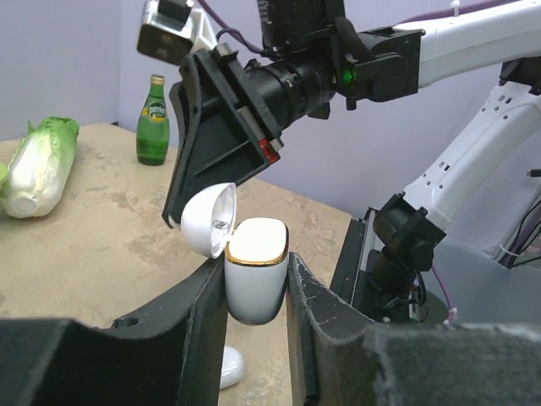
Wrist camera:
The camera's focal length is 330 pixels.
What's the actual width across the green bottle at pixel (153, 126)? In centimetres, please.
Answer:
5.9 cm.
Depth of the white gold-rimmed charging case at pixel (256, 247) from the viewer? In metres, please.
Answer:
0.114 m.
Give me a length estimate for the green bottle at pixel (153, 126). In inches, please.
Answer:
7.3 in.
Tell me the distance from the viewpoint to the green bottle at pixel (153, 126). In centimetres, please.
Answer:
67.7 cm.
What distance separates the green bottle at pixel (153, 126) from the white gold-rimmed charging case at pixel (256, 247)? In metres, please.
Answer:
0.639 m.
